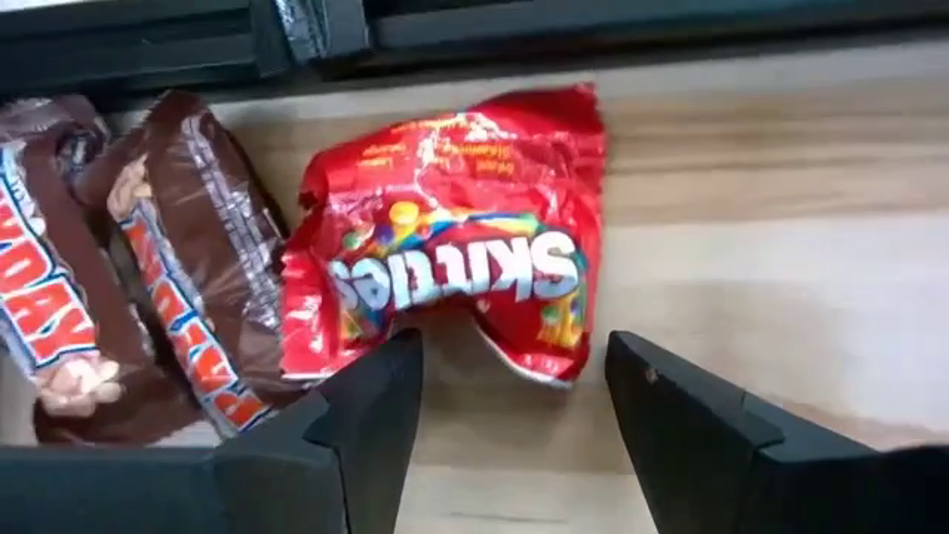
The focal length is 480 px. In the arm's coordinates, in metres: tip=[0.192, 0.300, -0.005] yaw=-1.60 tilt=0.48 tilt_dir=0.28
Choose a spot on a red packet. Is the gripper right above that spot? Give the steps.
Red packet: pixel (447, 239)
Going straight down, the gripper lands at: (522, 354)
Gap right in the image ≈ -0.013 m
Gap up in the image ≈ 0.024 m
Image right, in the arm's axes = (cos(yaw), sin(yaw)) = (cos(-1.60), sin(-1.60)) = (-0.029, -1.000)
Image up, in the arm's axes = (-sin(yaw), cos(yaw)) = (1.000, -0.029)
Move = gap right × image right + gap up × image up = -0.013 × (-0.029, -1.000) + 0.024 × (1.000, -0.029) = (0.024, 0.012) m
Target = tip + move = (0.192, 0.300) + (0.024, 0.012) = (0.216, 0.312) m
Length of the move = √(0.024² + 0.012²) = 0.027 m
Lined up (within 0.02 m)? 0.027 ≥ 0.02, so no
